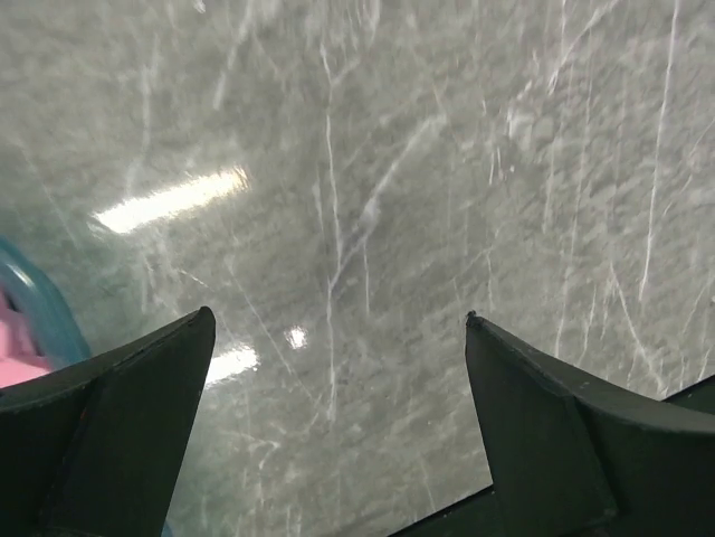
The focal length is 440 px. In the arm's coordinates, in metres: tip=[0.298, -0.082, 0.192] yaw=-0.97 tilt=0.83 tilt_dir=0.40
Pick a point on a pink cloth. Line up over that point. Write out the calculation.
Pink cloth: pixel (24, 364)
Going straight down, the gripper lands at: (298, 276)
Gap right in the picture: about -0.171 m
Gap up in the picture: about -0.049 m
Picture right, in the arm's axes = (cos(yaw), sin(yaw)) = (cos(-0.97), sin(-0.97)) = (0.565, -0.825)
Picture up, in the arm's axes = (-sin(yaw), cos(yaw)) = (0.825, 0.565)
Move = gap right * picture right + gap up * picture up = -0.171 * (0.565, -0.825) + (-0.049) * (0.825, 0.565) = (-0.137, 0.113) m
Goal = tip + move = (0.298, -0.082) + (-0.137, 0.113) = (0.161, 0.031) m
Length of the move = sqrt((-0.137)^2 + 0.113^2) = 0.178 m
Already lined up (within 0.02 m)? 0.178 >= 0.02, so no
